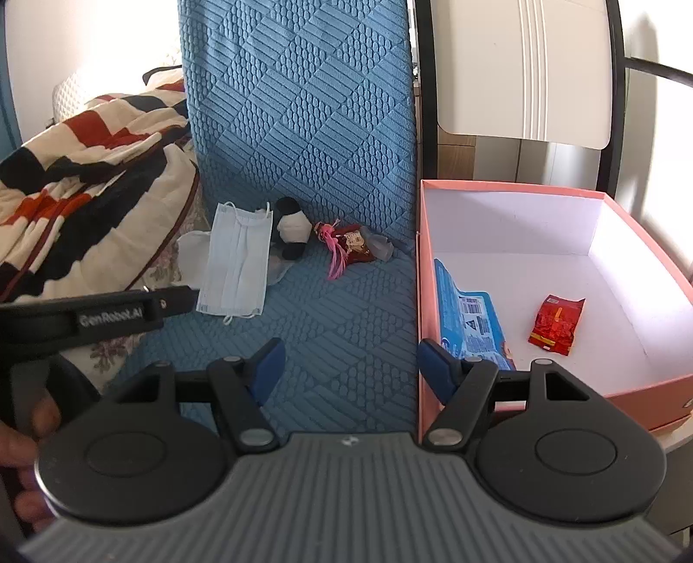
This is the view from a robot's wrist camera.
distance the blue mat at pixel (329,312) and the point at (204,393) 319 mm.
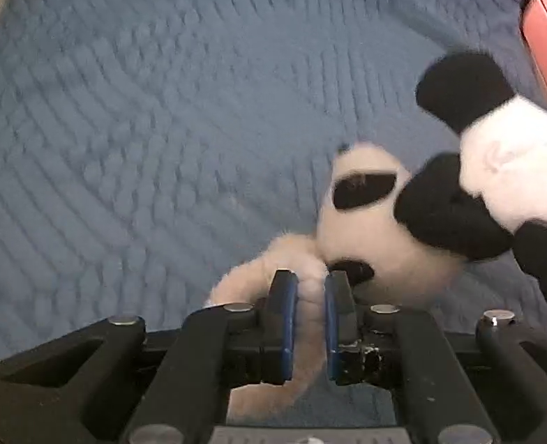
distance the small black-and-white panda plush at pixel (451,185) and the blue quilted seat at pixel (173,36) 187 mm.
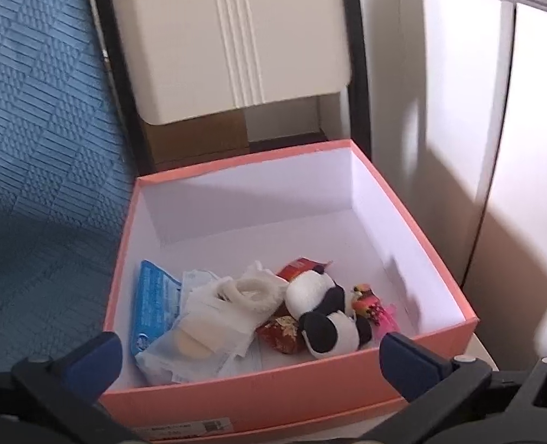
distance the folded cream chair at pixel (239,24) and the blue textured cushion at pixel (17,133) 343 mm.
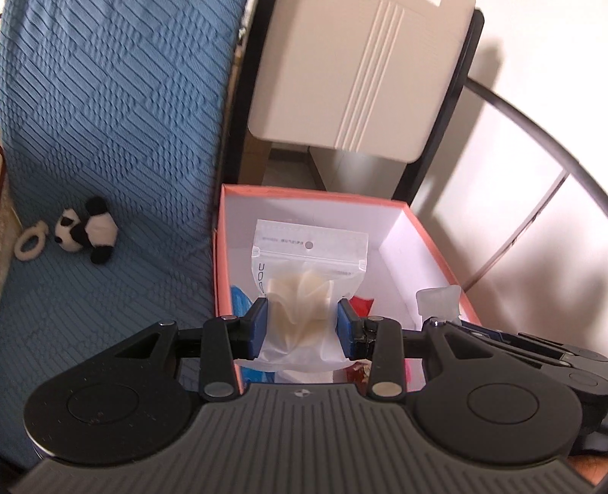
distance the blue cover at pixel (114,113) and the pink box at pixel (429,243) 473 mm.
